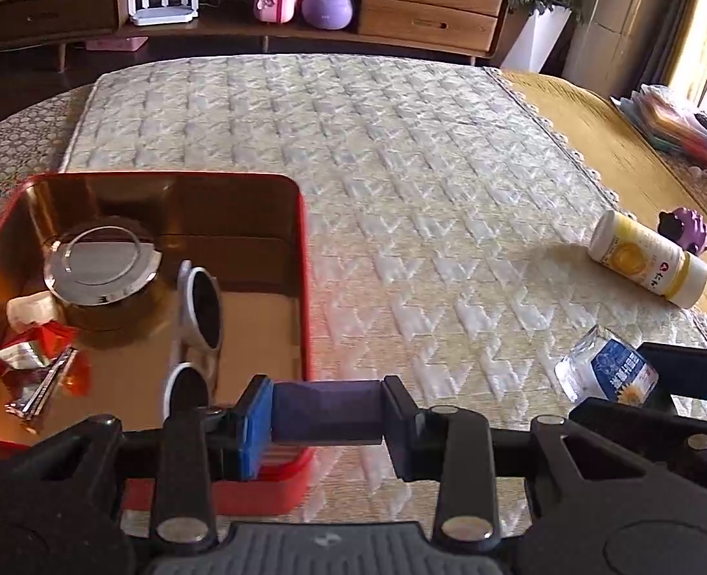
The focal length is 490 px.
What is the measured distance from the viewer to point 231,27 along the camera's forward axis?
147.0 centimetres

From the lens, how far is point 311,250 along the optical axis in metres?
0.337

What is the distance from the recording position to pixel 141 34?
4.662 ft

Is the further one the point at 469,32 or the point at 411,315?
the point at 469,32

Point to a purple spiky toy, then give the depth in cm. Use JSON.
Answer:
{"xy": [687, 229], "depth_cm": 38.0}

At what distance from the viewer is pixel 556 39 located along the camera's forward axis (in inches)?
64.75

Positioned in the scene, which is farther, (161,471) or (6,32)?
(6,32)

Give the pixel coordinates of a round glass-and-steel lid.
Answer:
[102, 263]

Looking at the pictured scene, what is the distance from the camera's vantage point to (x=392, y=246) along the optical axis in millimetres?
354

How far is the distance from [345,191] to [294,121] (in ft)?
0.384

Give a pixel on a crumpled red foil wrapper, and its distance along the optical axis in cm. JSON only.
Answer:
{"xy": [35, 357], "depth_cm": 21.5}

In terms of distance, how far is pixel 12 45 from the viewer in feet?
4.268

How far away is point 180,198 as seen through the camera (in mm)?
292

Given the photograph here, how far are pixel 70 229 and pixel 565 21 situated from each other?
1921 mm

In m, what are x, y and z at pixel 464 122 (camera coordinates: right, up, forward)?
(0.124, 0.180, 0.504)

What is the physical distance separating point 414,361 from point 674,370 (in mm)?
161

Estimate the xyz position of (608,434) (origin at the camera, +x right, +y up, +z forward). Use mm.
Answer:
(79, -45, 130)

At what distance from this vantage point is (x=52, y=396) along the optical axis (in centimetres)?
22.6

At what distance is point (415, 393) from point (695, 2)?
1789 mm

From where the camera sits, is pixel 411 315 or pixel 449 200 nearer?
pixel 411 315
